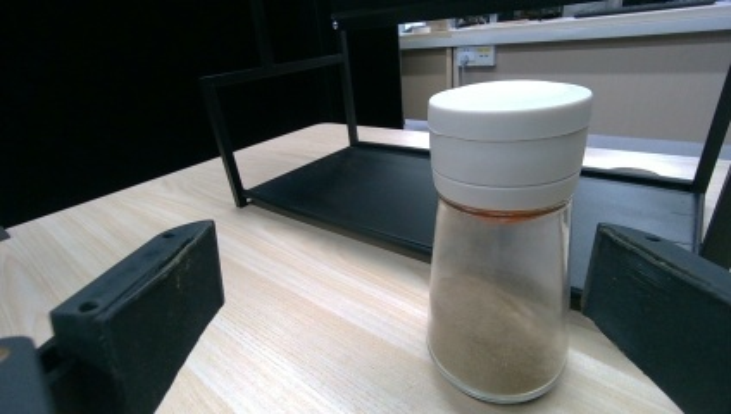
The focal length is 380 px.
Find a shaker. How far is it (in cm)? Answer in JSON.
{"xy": [504, 240], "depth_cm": 13.4}
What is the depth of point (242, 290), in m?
0.26
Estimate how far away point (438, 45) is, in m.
1.69
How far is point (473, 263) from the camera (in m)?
0.14
